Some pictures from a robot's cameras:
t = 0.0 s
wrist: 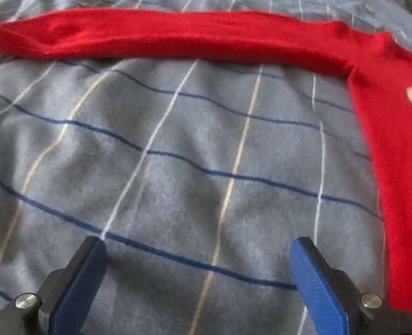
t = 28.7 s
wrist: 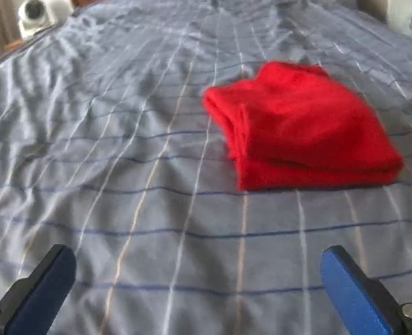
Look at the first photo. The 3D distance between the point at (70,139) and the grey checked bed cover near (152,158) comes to 4.5 cm.
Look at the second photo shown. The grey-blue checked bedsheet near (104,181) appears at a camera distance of 29.4 cm.
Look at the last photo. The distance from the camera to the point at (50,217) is 25.6 cm.
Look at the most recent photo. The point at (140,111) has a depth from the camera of 39.7 cm.
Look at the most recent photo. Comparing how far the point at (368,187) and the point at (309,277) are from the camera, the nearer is the point at (309,277).
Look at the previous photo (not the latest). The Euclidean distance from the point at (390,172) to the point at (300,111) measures 7.5 cm.
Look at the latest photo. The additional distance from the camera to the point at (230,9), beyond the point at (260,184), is 76.8 cm.
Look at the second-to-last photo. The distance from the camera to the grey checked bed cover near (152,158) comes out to 14.7 cm.
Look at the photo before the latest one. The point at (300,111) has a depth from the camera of 19.0 cm.
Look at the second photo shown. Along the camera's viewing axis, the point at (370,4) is 145.5 cm out.
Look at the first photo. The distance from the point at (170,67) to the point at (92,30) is 7.9 cm.
